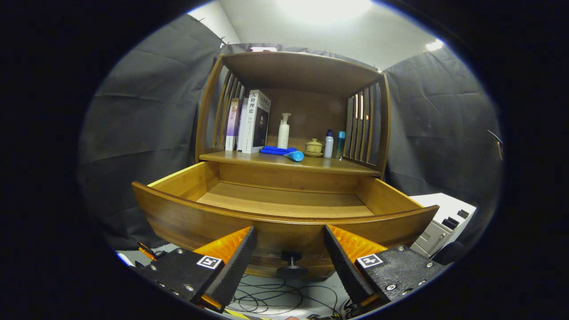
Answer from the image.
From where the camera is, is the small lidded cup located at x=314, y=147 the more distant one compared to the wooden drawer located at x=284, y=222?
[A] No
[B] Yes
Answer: [B]
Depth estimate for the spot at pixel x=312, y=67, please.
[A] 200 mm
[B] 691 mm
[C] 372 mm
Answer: [C]
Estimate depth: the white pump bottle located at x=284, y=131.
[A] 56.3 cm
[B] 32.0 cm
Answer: [A]
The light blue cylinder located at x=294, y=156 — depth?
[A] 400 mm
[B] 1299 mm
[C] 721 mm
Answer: [A]
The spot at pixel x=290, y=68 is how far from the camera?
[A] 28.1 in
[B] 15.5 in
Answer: [B]
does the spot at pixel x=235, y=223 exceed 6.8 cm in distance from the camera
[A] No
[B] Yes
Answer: [B]
